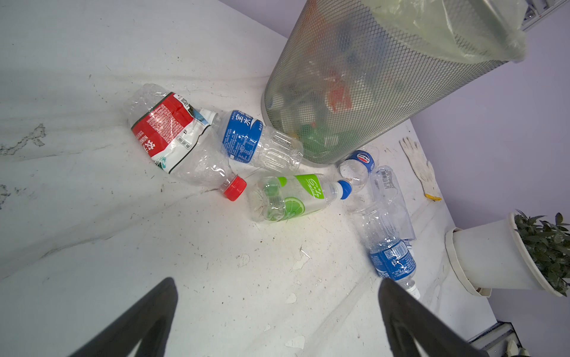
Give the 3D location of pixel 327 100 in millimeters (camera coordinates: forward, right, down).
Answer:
(284, 67, -99)

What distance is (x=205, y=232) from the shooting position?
258mm

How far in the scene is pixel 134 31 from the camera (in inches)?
12.67

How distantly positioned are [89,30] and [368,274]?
57.4 centimetres

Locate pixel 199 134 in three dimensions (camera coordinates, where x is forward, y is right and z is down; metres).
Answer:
(0.259, -0.104, -0.049)

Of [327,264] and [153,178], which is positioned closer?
[153,178]

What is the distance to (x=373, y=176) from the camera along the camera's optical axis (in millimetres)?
479

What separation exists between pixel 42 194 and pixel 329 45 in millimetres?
341

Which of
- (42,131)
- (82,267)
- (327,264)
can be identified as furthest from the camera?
(327,264)

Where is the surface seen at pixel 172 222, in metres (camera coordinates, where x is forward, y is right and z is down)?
(0.244, -0.130, 0.053)

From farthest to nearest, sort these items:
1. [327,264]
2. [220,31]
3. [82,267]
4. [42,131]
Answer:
[220,31], [327,264], [42,131], [82,267]

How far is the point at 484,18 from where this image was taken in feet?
0.524

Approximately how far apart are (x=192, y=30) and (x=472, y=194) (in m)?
0.896

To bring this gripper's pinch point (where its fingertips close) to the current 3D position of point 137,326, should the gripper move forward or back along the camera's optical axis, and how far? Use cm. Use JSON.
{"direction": "back", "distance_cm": 2.6}

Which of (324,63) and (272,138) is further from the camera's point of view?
(272,138)

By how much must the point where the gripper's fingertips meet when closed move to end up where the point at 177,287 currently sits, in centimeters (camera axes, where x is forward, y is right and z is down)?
(12.7, -11.2, 6.4)

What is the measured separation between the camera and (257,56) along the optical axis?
17.92 inches

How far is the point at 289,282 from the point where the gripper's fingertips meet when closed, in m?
0.214

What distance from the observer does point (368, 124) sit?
0.953ft

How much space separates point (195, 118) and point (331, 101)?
0.608 ft

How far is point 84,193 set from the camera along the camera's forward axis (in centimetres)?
21.3

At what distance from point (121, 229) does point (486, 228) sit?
29.23 inches

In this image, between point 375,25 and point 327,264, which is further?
point 327,264

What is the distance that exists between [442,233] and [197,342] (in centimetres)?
65.0

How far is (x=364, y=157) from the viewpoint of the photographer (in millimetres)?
413

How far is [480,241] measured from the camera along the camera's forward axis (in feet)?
1.605

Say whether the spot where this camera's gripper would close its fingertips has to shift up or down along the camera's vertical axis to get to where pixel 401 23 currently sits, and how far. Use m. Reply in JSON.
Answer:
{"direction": "up", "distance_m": 0.176}
